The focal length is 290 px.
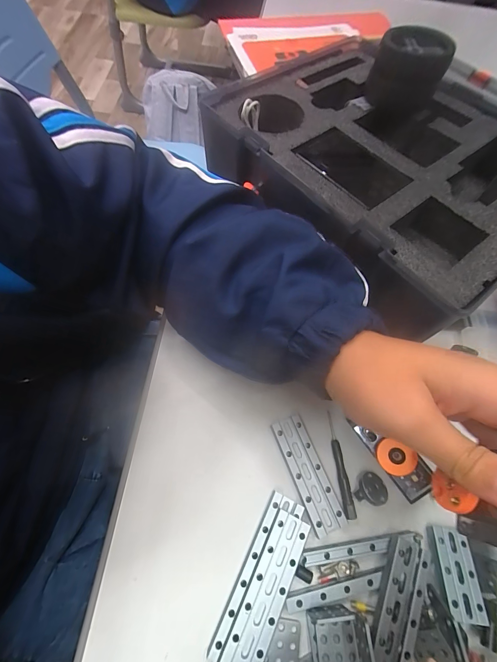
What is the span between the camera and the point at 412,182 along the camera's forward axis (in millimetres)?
247

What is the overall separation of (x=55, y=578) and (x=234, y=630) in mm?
232

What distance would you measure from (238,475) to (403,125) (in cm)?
36.3

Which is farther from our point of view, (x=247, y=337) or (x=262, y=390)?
(x=262, y=390)

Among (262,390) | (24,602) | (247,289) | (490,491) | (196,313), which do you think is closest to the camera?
(490,491)

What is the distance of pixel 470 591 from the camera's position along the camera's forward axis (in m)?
0.18

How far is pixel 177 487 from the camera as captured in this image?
21.5 cm

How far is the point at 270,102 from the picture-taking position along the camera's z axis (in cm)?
30.5

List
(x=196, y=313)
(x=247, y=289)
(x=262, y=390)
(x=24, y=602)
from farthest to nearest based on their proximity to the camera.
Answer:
1. (x=24, y=602)
2. (x=262, y=390)
3. (x=196, y=313)
4. (x=247, y=289)

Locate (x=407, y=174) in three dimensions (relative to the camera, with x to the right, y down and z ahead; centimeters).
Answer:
(13.7, -13.4, 25.1)

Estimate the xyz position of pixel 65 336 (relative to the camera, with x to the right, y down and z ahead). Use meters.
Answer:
(-0.161, 0.005, 0.257)

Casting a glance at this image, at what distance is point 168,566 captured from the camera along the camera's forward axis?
0.19 metres

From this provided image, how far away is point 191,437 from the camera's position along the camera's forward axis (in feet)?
0.75

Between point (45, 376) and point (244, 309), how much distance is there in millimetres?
186

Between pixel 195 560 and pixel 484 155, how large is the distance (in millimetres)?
437

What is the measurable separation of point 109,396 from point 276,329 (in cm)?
28.1

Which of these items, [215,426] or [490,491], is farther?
[215,426]

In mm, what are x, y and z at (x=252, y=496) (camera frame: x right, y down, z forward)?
(3, 120, 211)

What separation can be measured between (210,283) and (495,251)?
210 mm

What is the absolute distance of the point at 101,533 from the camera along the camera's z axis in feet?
1.06

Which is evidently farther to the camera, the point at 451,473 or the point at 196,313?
the point at 196,313

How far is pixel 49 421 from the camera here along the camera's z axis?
27.1 cm

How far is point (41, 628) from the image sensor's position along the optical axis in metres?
0.28
